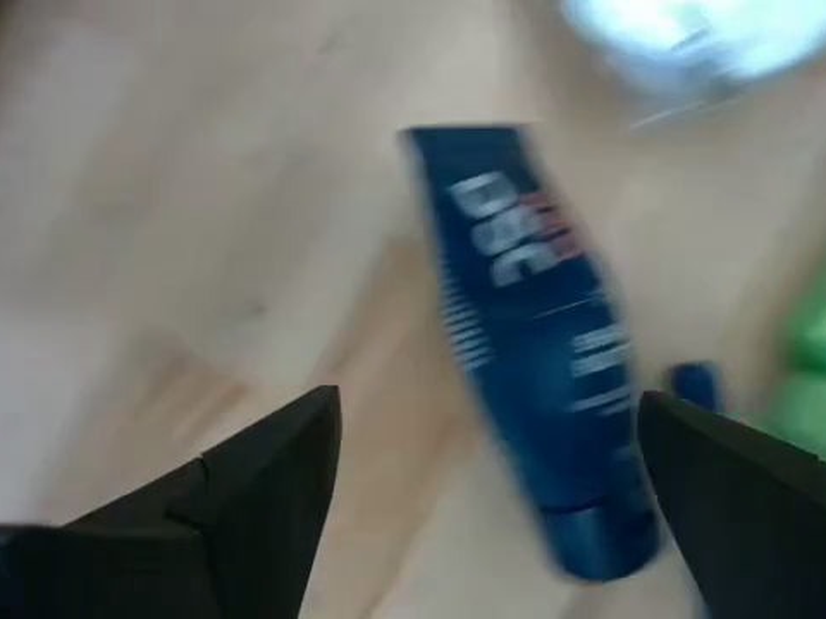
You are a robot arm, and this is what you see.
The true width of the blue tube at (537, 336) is 3 centimeters.
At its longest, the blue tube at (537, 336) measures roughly 10 centimeters.
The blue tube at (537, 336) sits 11 centimeters from the camera.
